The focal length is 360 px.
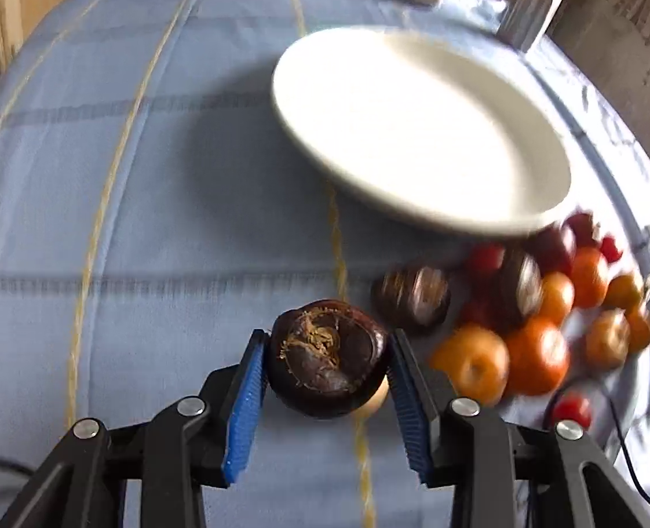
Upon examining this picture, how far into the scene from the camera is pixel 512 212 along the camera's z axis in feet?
0.746

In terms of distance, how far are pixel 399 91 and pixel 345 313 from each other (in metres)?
0.255

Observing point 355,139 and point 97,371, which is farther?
point 355,139

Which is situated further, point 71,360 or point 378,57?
point 378,57

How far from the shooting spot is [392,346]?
0.110 metres

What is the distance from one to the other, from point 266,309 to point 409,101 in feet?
0.726

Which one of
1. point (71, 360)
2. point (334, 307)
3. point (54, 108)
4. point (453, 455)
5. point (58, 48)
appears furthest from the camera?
point (58, 48)

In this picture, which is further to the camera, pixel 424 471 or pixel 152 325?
pixel 152 325

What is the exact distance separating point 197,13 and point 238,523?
498mm

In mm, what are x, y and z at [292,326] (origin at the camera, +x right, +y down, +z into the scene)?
(-10, 20, 111)

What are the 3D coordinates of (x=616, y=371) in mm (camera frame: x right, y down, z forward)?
(235, 89, 207)

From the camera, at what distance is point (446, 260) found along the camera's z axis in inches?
8.99

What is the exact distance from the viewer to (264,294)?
0.199 meters

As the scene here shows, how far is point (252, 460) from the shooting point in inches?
6.16

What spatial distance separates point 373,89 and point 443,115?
6.6 cm

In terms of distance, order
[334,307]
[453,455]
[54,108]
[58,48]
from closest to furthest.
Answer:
[453,455] → [334,307] → [54,108] → [58,48]

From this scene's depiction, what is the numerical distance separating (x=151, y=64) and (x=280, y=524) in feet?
1.260

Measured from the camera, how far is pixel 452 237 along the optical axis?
0.238 m

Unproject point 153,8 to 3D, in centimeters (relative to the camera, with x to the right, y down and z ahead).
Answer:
(-23.1, -33.9, 34.5)

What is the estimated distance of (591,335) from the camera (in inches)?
7.92

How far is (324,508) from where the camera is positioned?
0.149 m

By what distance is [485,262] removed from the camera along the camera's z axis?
8.10 inches

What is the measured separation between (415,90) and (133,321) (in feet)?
0.986
